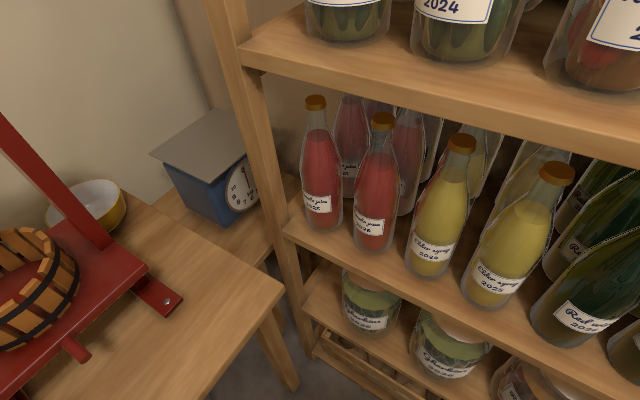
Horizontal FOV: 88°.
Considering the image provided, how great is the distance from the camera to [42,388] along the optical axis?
1.818 feet

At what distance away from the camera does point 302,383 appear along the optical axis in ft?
3.769

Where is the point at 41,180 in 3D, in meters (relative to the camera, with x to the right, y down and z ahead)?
(-0.371, -0.026, 0.440)

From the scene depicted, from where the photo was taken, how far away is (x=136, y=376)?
21.95 inches

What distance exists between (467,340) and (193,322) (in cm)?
49.3

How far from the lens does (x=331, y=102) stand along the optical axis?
815mm

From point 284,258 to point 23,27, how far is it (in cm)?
70.3

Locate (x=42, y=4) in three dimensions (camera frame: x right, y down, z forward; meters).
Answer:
(-0.567, -0.399, 0.675)

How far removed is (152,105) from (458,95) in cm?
92.6

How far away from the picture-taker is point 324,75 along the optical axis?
331mm

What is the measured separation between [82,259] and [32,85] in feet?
1.453

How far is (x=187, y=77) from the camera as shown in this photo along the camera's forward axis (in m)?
1.019

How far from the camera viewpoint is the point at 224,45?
38.2 centimetres

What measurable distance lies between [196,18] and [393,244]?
2.583 feet

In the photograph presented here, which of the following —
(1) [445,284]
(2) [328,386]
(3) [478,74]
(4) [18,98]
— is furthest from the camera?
(2) [328,386]

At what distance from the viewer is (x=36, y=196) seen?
79.2cm

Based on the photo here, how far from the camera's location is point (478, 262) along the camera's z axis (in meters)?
0.445

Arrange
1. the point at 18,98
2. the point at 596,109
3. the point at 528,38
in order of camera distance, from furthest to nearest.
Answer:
the point at 18,98 → the point at 528,38 → the point at 596,109

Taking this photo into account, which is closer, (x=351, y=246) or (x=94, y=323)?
(x=351, y=246)

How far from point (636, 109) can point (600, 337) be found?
1.205 feet

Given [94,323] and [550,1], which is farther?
[94,323]

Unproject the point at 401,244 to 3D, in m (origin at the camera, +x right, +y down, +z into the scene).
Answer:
(0.144, 0.079, 0.584)

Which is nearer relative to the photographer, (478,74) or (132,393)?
(478,74)
